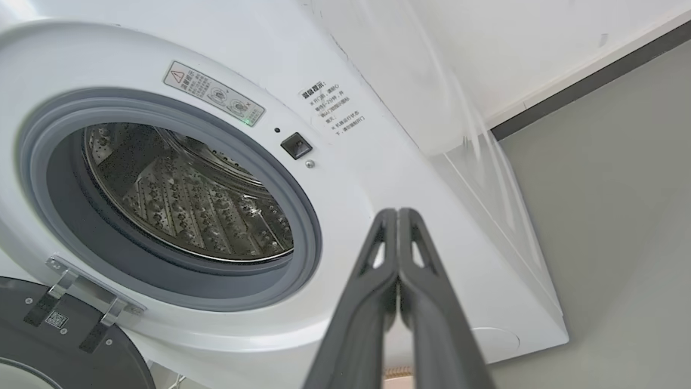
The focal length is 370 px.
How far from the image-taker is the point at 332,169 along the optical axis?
0.373m

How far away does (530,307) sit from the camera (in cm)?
44.9

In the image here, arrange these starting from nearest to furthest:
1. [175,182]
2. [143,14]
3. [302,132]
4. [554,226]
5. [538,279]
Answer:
[143,14] < [302,132] < [538,279] < [554,226] < [175,182]

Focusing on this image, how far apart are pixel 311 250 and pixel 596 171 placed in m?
0.592

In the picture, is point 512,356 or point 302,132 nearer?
point 302,132

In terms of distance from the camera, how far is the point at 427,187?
347 millimetres

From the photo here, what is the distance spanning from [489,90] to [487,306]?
2.004 ft

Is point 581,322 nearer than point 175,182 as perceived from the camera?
Yes

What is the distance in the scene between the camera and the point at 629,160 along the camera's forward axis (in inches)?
25.31

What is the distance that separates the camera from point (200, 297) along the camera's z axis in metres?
0.564

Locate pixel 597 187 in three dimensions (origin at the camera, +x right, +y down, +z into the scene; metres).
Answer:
(0.479, -0.014, 0.654)

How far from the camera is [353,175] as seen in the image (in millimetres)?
351

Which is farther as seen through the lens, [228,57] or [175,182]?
[175,182]

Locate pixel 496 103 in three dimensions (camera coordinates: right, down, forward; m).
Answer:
(0.379, -0.230, 0.901)

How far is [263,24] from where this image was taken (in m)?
0.276

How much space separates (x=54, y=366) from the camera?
0.508 metres

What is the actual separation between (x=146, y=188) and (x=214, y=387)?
0.379m

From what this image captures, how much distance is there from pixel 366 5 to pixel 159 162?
1.768 feet

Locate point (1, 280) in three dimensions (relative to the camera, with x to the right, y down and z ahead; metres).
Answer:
(-0.429, 0.108, 0.502)

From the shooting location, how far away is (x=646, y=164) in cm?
61.0

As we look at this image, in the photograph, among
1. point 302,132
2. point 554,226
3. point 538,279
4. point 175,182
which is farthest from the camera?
point 175,182

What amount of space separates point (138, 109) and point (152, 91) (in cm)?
2.5

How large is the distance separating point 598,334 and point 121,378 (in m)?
0.683
